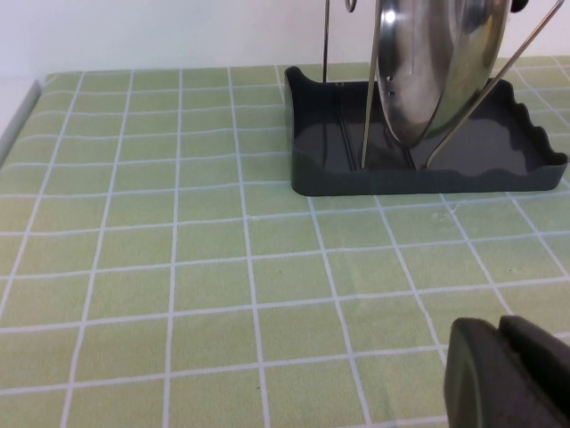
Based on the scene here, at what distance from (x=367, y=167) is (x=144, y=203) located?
0.187 meters

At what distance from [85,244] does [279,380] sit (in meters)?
0.178

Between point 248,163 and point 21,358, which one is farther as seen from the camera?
point 248,163

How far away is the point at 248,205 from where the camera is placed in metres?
0.417

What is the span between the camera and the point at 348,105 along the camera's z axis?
1.758 ft

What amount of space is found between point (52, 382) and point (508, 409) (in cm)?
27.7

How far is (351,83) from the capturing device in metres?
0.532

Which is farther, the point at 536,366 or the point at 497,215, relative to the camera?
the point at 497,215

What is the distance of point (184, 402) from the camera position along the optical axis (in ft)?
0.941

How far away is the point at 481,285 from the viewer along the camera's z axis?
1.144 ft

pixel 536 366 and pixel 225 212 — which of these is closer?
pixel 536 366

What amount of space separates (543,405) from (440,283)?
27.9 cm

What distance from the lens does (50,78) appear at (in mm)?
599

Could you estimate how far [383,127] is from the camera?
0.508 m

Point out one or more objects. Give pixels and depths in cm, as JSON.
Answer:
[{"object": "rack", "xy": [419, 174], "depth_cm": 41.2}]

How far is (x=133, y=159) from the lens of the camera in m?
0.470

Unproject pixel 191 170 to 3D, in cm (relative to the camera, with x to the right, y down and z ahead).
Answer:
(-7.6, -4.3, 45.5)

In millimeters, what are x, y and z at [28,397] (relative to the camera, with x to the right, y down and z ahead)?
(-136, 94, 290)
